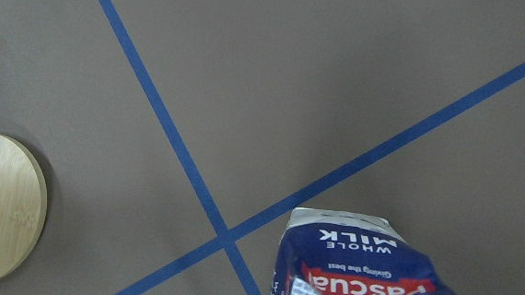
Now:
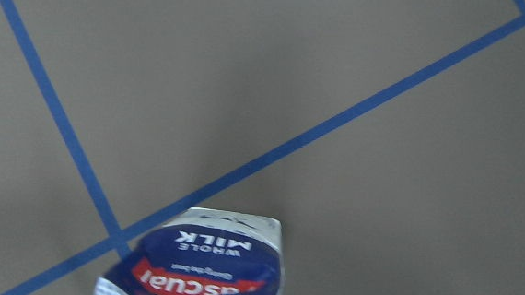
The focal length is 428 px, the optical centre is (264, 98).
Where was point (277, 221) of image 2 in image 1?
[386, 221]
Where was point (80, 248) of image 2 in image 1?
[190, 247]
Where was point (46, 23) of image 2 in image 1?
[150, 33]
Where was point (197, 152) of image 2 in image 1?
[298, 152]
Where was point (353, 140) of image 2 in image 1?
[462, 135]
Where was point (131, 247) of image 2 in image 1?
[239, 246]
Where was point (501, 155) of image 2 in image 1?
out of view
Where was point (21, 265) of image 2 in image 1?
[137, 263]
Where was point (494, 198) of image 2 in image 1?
out of view
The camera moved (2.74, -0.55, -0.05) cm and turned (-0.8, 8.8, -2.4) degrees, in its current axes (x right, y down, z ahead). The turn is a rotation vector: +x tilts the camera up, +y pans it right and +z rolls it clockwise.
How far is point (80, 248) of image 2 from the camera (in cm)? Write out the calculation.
In image 1: (190, 247)
Lens distortion: small
Corrected for the turn = (190, 247) rotated by (0.8, -8.8, 2.4) degrees = (114, 241)
Disparity in x = 114 - 80 = 34 px
Pixels from centre = 114 - 264 = -150 px
Depth = (focal length × move right - pixels from centre × move ahead) / disparity = (428 × 2.74 - (-150) × (-0.05)) / 34 = (1172.72 - 7.5) / 34 = 1165.22 / 34 = 34.3 cm
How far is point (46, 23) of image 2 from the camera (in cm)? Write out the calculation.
In image 1: (150, 33)
Lens distortion: small
Corrected for the turn = (150, 33) rotated by (0.8, -8.8, 2.4) degrees = (79, 17)
Disparity in x = 79 - 46 = 33 px
Pixels from centre = 79 - 264 = -185 px
Depth = (focal length × move right - pixels from centre × move ahead) / disparity = (428 × 2.74 - (-185) × (-0.05)) / 33 = (1172.72 - 9.25) / 33 = 1163.47 / 33 = 35.3 cm
